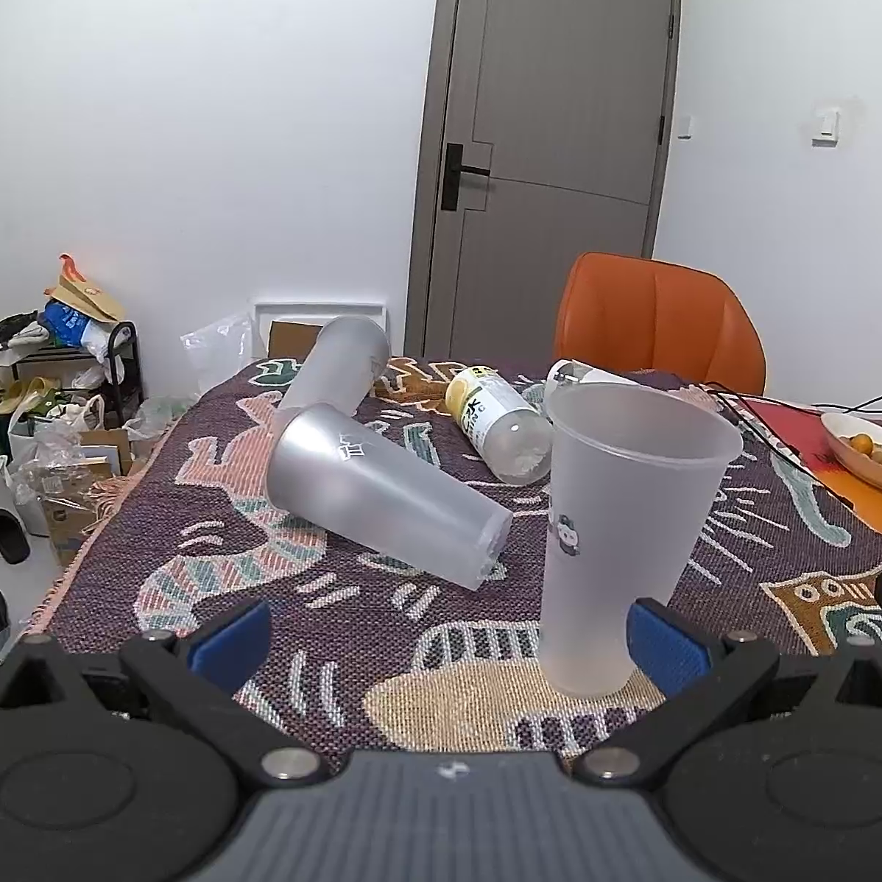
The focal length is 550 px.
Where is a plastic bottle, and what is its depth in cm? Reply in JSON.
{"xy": [499, 422], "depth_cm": 42.3}
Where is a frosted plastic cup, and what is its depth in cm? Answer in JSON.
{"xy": [619, 534], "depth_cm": 20.0}
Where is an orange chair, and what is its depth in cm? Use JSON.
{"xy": [661, 326], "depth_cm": 94.9}
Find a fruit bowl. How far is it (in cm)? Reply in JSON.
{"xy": [878, 452], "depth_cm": 56.0}
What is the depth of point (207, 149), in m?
1.396
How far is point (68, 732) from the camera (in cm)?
5.3
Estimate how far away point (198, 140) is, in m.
1.372
